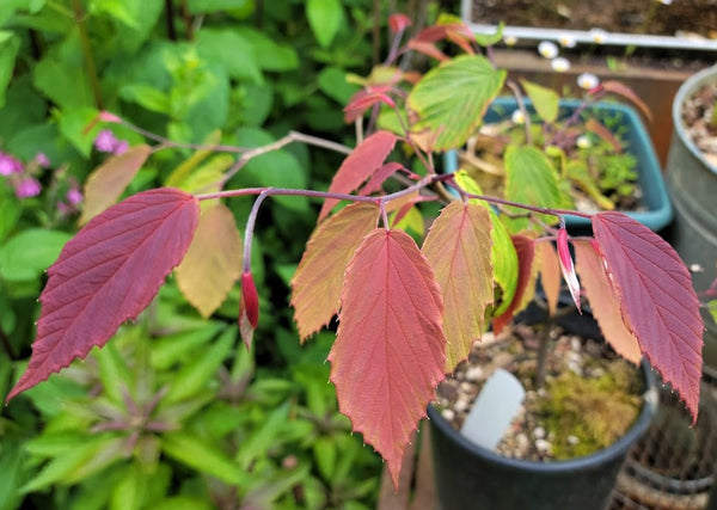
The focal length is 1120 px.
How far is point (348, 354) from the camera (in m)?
0.512
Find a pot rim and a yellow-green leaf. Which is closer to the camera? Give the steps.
Pot rim: at (562, 464), depth ≈ 74.3 cm
Yellow-green leaf: at (461, 274), depth ≈ 54.6 cm
Compare the depths: 54.6 < 74.3
Closer: yellow-green leaf
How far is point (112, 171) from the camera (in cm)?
68.3
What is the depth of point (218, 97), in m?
0.875
